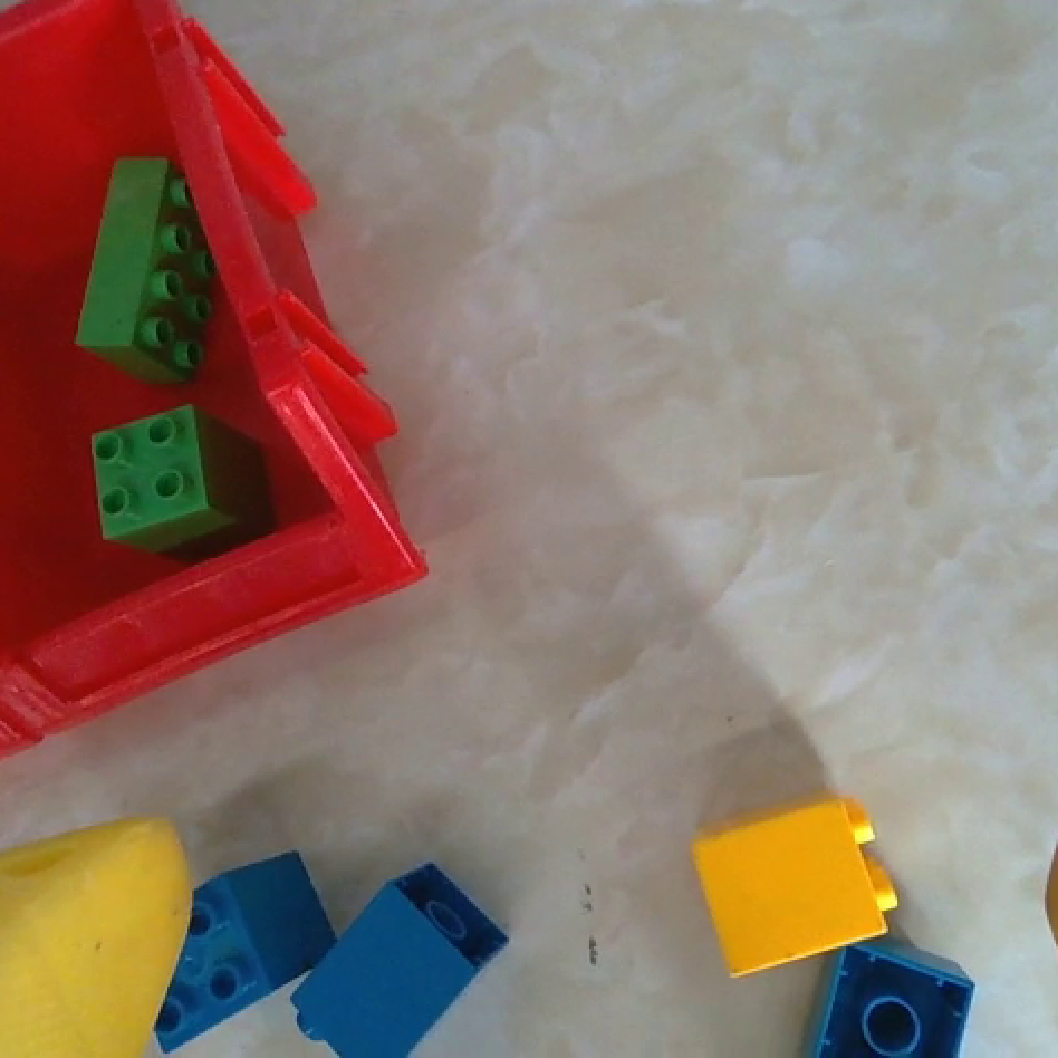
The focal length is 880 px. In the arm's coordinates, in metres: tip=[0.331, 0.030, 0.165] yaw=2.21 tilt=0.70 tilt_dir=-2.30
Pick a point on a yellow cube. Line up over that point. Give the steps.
Yellow cube: at (793, 885)
Where the gripper would land: (709, 787)
Gap right in the image ~ 0.021 m
Gap up in the image ~ -0.021 m
Image right, in the arm's axes = (cos(yaw), sin(yaw)) = (cos(2.21), sin(2.21)) = (-0.597, 0.803)
Image up, in the arm's axes = (-sin(yaw), cos(yaw)) = (-0.803, -0.597)
Move = gap right * image right + gap up * image up = 0.021 * (-0.597, 0.803) + (-0.021) * (-0.803, -0.597) = (0.004, 0.029) m
Target = tip + move = (0.331, 0.030) + (0.004, 0.029) = (0.335, 0.059) m
Distance to move = sqrt(0.004**2 + 0.029**2) = 0.029 m
Lined up to begin with (within 0.02 m)? 0.029 >= 0.02, so no
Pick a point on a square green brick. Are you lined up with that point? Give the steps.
Square green brick: at (168, 478)
Where the gripper would land: (709, 787)
Gap right in the image ~ -0.143 m
Gap up in the image ~ 0.084 m
Image right, in the arm's axes = (cos(yaw), sin(yaw)) = (cos(2.21), sin(2.21)) = (-0.597, 0.803)
Image up, in the arm's axes = (-sin(yaw), cos(yaw)) = (-0.803, -0.597)
Move = gap right * image right + gap up * image up = -0.143 * (-0.597, 0.803) + 0.084 * (-0.803, -0.597) = (0.018, -0.165) m
Target = tip + move = (0.331, 0.030) + (0.018, -0.165) = (0.349, -0.135) m
Distance to move = sqrt(0.018**2 + (-0.165)**2) = 0.166 m
Lined up (within 0.02 m)? 0.166 >= 0.02, so no
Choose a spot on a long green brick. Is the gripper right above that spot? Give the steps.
Long green brick: at (152, 266)
Where the gripper would land: (709, 787)
Gap right in the image ~ -0.164 m
Gap up in the image ~ 0.155 m
Image right, in the arm's axes = (cos(yaw), sin(yaw)) = (cos(2.21), sin(2.21)) = (-0.597, 0.803)
Image up, in the arm's axes = (-sin(yaw), cos(yaw)) = (-0.803, -0.597)
Move = gap right * image right + gap up * image up = -0.164 * (-0.597, 0.803) + 0.155 * (-0.803, -0.597) = (-0.027, -0.224) m
Target = tip + move = (0.331, 0.030) + (-0.027, -0.224) = (0.304, -0.194) m
Distance to move = sqrt((-0.027)**2 + (-0.224)**2) = 0.226 m
Lined up (within 0.02 m)? 0.226 >= 0.02, so no
